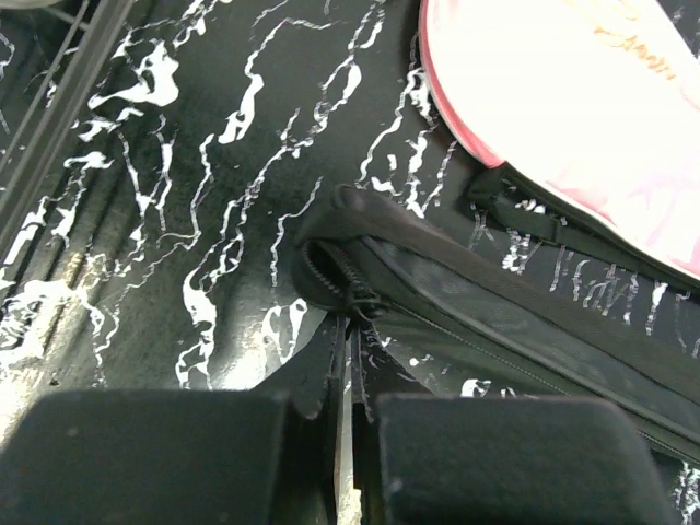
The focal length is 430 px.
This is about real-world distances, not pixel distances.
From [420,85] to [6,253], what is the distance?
292mm

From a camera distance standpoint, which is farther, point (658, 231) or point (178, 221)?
point (658, 231)

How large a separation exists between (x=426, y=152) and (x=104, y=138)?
218 millimetres

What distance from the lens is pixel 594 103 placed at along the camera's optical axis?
36.3 cm

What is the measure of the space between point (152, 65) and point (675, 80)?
0.46 m

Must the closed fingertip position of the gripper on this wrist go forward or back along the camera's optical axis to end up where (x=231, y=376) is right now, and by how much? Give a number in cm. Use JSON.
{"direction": "forward", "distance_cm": 11.9}

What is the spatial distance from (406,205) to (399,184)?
0.053 feet

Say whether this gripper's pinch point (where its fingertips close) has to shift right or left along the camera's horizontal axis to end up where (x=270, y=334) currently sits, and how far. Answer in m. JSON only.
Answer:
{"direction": "left", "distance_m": 0.051}

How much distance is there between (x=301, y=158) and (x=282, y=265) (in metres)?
0.07

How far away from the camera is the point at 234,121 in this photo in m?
0.28

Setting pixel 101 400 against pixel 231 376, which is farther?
pixel 231 376

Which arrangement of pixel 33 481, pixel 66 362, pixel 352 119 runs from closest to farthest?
1. pixel 33 481
2. pixel 66 362
3. pixel 352 119

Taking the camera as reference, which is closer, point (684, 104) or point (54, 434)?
point (54, 434)

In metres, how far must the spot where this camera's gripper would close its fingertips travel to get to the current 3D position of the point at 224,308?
0.14

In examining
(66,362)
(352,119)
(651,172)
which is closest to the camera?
(66,362)

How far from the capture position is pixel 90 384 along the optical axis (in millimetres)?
239

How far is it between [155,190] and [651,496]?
0.27 meters

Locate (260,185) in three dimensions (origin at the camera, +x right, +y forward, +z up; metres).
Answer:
(-0.060, 0.280, 0.053)

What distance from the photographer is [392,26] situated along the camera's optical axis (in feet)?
1.05

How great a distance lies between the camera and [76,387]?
0.24m

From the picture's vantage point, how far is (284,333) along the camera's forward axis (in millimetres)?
283

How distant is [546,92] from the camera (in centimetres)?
34.2

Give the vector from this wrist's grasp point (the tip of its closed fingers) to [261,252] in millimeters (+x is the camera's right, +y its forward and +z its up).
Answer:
(-57, 130, 29)

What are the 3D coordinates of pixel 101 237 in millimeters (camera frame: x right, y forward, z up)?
(-144, 244, 17)

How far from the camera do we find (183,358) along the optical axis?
25.8cm

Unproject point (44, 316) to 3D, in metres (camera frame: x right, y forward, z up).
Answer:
(-0.169, 0.232, -0.028)

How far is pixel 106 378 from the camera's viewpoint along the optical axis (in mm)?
243
